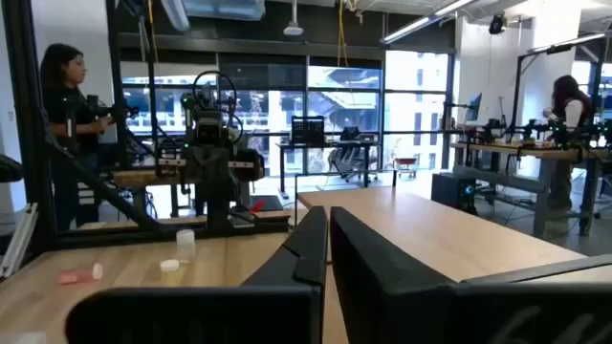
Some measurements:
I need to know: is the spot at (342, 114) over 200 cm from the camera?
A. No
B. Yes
B

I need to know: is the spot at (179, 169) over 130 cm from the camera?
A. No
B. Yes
A

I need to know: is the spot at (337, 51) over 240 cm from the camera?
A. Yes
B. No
A

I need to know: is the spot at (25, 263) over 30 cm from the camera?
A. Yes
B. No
A

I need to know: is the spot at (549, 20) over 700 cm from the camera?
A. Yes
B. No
B

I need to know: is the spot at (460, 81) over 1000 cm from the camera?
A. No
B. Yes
A

